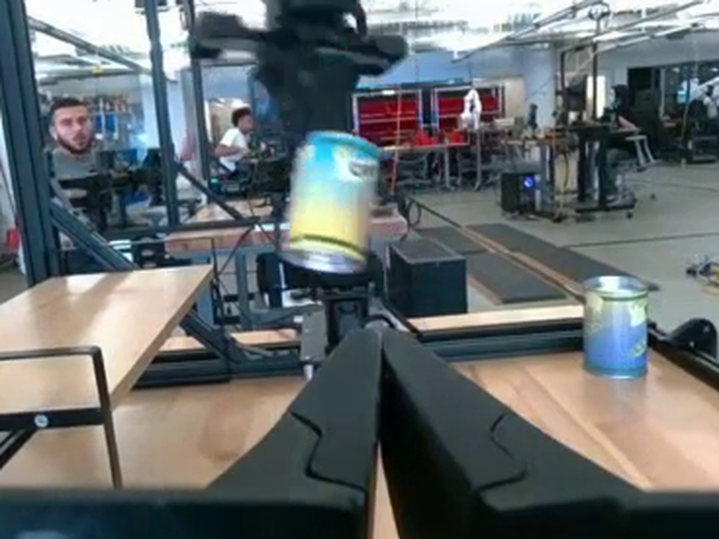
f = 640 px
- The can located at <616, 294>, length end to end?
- About 11.0 cm.
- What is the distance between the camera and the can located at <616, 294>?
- About 67.8 cm.
